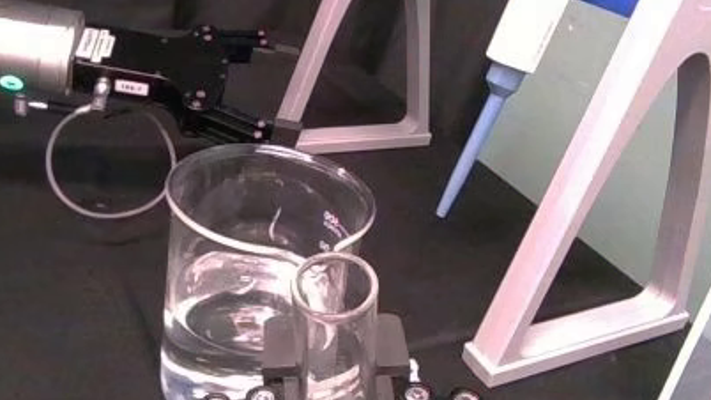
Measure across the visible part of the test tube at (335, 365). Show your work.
True size ≈ 1.5 cm
Opposite edges: (299, 365), (374, 365)
Size in pixels = 374 − 299 = 75 px
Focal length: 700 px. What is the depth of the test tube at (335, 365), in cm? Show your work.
Depth = focal length × true size ÷ size in pixels = 700 × 1.5 ÷ 75 = 14.0 cm
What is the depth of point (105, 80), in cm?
43.9
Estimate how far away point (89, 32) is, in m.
0.455
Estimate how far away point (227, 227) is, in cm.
35.7
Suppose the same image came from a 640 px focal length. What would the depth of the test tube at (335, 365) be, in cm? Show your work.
Depth = focal length × true size ÷ size in pixels = 640 × 1.5 ÷ 75 = 12.8 cm
